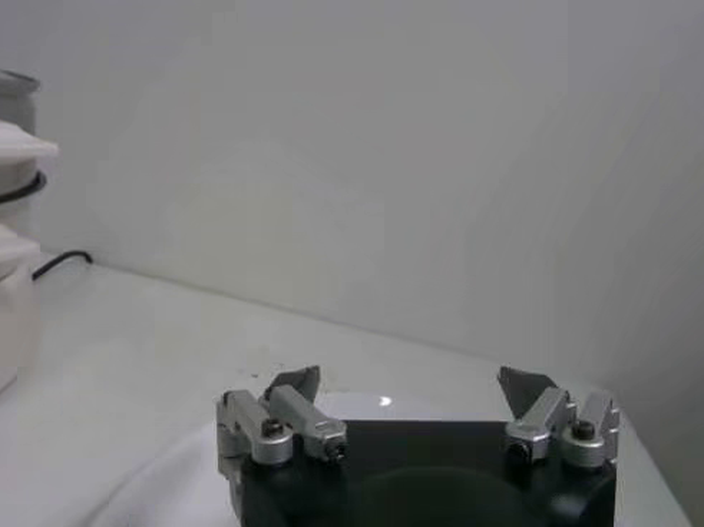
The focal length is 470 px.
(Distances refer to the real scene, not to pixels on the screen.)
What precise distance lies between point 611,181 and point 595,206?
0.030 meters

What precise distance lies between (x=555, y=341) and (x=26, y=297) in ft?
1.640

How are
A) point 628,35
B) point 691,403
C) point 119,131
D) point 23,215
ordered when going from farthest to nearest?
point 119,131 > point 691,403 > point 628,35 > point 23,215

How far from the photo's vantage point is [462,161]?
1.597 ft

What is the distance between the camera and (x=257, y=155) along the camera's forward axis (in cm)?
53.8

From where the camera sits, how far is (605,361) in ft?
1.667

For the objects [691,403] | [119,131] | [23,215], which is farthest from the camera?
[119,131]

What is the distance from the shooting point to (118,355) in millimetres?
438

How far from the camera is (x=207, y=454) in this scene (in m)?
0.306

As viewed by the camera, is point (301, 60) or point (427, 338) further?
point (427, 338)

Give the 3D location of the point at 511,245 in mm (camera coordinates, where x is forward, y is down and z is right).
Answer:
(499, -20, 174)

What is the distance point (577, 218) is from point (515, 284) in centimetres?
9.5

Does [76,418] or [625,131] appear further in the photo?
[625,131]

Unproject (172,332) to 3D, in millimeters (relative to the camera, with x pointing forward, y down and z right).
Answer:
(493, 71, -181)

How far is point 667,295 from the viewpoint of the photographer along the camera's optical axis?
474mm

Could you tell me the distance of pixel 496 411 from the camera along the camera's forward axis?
0.447 m

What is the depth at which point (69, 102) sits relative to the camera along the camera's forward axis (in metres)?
0.580

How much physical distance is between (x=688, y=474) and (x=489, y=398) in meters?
0.289

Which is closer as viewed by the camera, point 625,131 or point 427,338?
point 625,131

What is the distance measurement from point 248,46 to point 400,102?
175 millimetres

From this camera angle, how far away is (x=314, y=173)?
0.528m

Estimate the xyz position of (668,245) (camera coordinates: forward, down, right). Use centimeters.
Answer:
(46.0, -1.9, 32.9)

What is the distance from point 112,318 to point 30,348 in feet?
0.385
